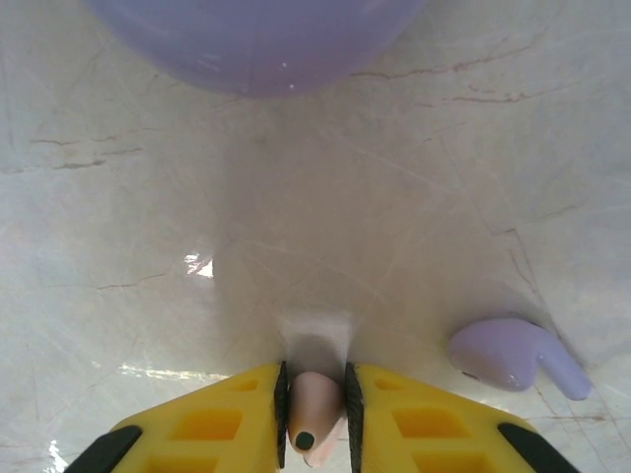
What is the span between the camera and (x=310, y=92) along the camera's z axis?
0.206ft

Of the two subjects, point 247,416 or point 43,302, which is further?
point 43,302

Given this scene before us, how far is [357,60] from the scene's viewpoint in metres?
0.060

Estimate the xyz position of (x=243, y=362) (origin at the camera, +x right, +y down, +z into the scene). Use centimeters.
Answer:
(-1.6, 2.9, 9.2)

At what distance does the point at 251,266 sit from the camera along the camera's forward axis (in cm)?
7.9

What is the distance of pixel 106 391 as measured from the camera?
10.0cm

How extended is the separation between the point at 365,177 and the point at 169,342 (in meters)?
0.060

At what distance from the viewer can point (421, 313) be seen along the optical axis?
8.1cm

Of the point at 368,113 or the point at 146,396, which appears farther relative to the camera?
the point at 146,396

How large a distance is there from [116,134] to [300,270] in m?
0.042

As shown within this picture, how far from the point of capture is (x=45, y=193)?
0.245 ft

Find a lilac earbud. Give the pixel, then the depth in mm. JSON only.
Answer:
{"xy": [514, 355], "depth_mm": 73}

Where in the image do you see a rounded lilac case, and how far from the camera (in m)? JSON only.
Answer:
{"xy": [257, 39], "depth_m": 0.060}

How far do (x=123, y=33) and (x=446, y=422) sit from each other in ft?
0.276

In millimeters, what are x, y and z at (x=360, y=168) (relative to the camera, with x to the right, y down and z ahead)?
(9, -12, 68)

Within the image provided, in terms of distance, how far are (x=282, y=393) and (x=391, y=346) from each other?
2.6 cm

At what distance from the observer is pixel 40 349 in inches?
3.72

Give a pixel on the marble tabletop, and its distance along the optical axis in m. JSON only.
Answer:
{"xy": [148, 227], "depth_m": 0.077}

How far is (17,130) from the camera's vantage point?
0.069 m
